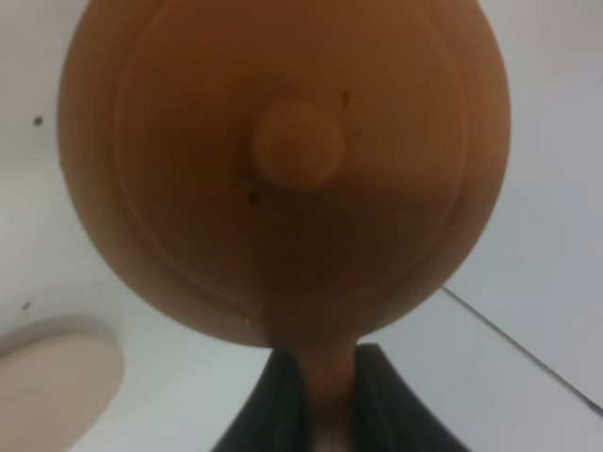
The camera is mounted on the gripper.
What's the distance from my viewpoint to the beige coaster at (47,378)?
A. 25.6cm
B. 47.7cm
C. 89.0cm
A

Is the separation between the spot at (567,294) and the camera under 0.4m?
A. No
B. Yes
B

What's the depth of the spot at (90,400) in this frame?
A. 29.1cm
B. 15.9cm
A

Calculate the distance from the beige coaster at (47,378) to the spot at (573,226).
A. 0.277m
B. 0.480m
A

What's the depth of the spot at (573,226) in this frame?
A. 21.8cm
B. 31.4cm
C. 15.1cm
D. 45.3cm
B

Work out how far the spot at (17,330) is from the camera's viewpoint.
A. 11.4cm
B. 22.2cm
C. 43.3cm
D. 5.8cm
B

